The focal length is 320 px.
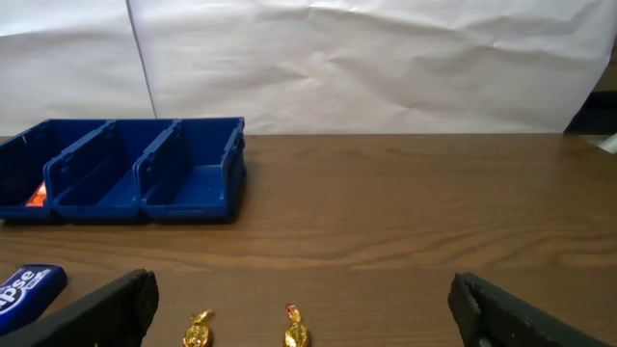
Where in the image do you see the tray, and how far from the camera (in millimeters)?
[193, 208], 361 millimeters

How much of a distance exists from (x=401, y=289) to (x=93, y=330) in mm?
275

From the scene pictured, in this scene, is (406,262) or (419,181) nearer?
(406,262)

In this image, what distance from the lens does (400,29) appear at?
52.0 cm

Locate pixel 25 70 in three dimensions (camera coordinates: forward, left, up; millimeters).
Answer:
(556, 498, 187)

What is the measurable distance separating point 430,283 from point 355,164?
0.247 m

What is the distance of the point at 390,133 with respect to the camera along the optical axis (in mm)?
618

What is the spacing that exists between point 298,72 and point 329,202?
0.259m

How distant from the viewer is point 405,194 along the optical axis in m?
0.439

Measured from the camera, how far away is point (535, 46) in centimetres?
53.5

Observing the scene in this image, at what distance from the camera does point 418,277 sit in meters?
0.311

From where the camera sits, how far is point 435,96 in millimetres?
582

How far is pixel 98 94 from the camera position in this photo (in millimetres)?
574

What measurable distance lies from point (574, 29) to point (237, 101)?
1.915ft

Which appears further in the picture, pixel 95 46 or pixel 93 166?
pixel 95 46

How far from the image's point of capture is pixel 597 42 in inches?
20.99

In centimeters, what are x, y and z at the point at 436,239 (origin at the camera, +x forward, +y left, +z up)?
(35.8, -14.7, -7.2)

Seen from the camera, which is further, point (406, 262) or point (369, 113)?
point (369, 113)
